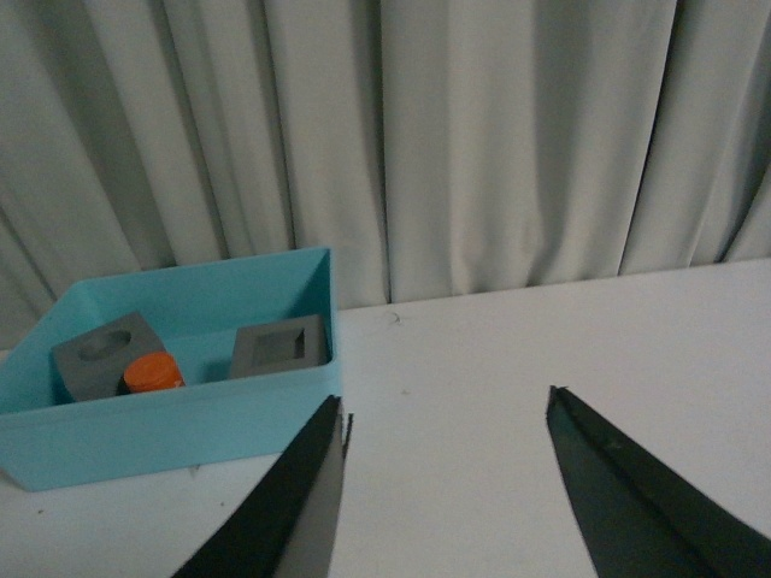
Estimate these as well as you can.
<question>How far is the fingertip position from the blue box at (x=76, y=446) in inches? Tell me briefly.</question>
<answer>About 17.6 in.</answer>
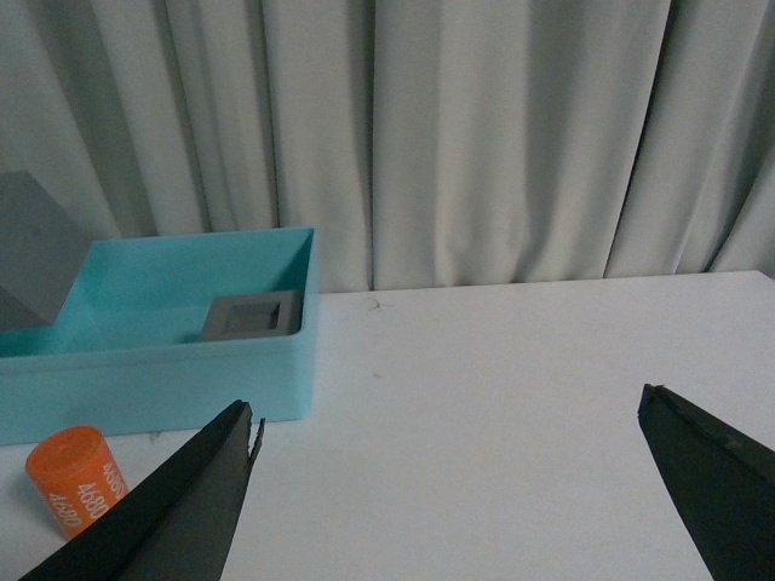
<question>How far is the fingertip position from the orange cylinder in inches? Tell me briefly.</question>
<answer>About 12.9 in.</answer>
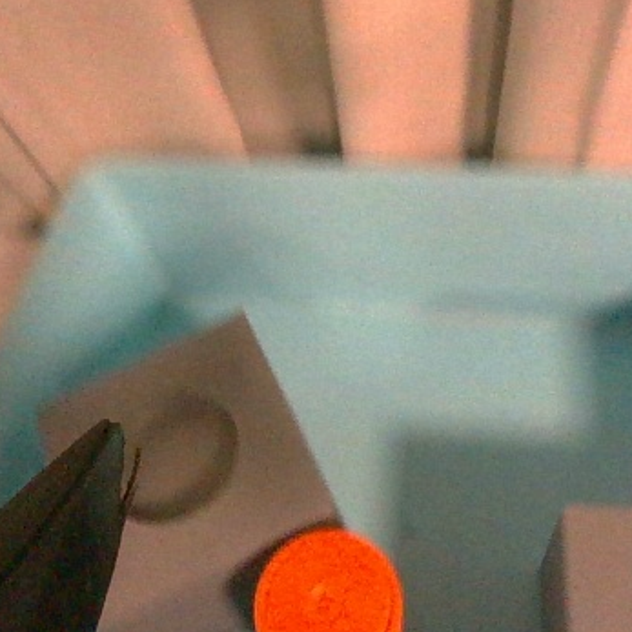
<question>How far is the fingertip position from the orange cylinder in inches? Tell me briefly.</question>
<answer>About 5.8 in.</answer>
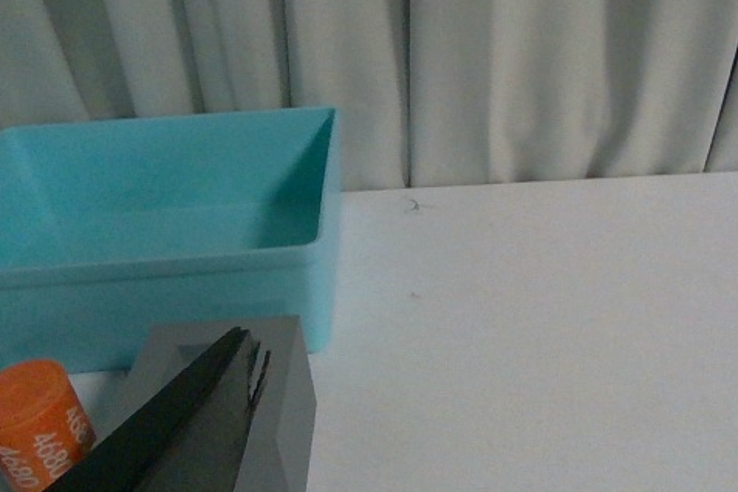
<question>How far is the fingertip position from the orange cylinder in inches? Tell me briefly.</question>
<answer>About 12.9 in.</answer>
